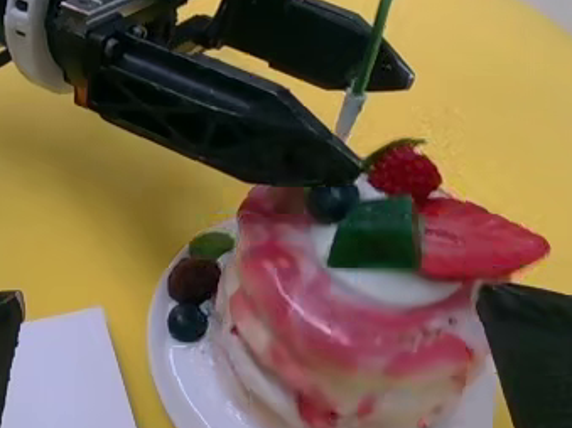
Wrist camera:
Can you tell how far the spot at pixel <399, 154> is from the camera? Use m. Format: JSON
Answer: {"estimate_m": 0.192}
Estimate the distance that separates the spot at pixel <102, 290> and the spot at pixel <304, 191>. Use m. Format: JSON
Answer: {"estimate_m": 0.096}
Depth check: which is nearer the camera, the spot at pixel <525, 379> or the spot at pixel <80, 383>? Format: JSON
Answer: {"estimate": "spot at pixel <525, 379>"}
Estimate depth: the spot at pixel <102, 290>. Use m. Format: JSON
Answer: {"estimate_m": 0.243}
